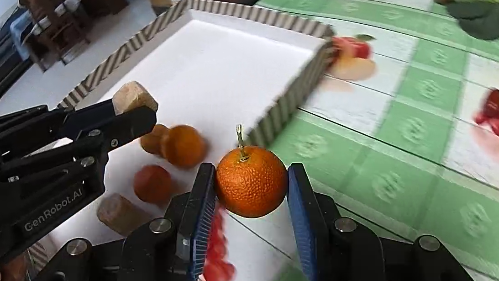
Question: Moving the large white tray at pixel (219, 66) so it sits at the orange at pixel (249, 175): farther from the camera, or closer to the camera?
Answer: closer

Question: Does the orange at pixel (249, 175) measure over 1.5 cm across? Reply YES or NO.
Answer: YES

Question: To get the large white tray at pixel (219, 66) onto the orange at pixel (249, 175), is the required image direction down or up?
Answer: down

